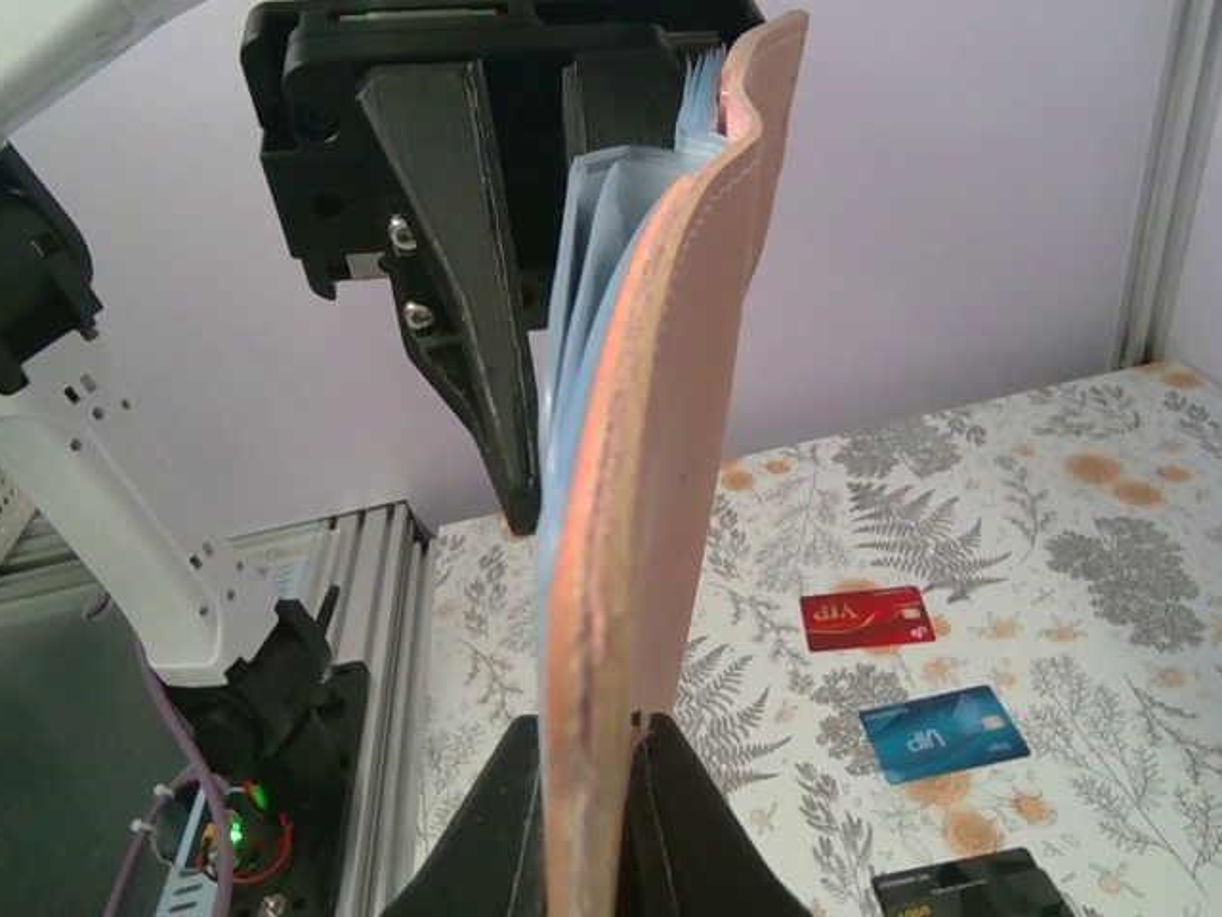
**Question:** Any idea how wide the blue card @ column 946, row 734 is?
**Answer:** 0.047 metres

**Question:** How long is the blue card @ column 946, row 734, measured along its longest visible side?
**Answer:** 0.085 metres

